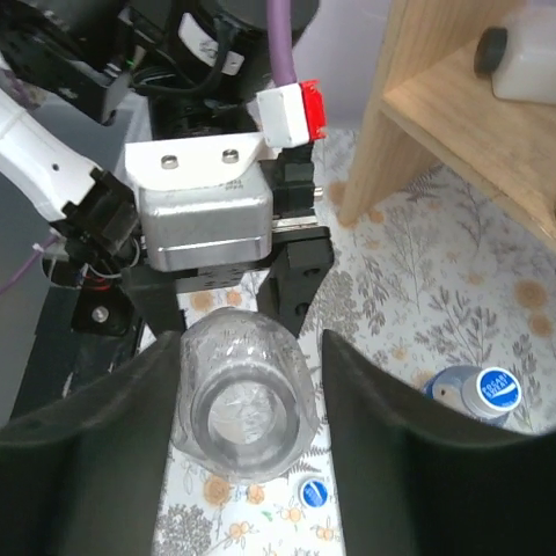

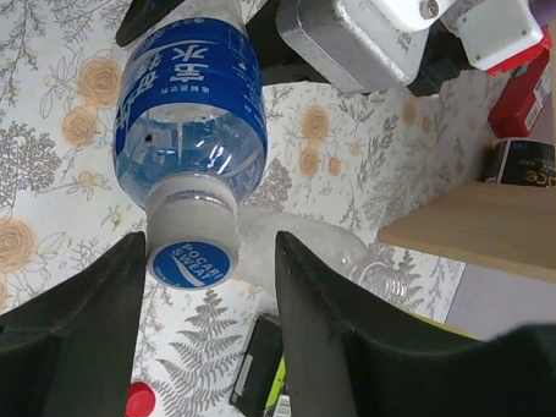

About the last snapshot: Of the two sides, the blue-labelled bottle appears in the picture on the left.
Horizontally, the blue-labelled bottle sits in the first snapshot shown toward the right.
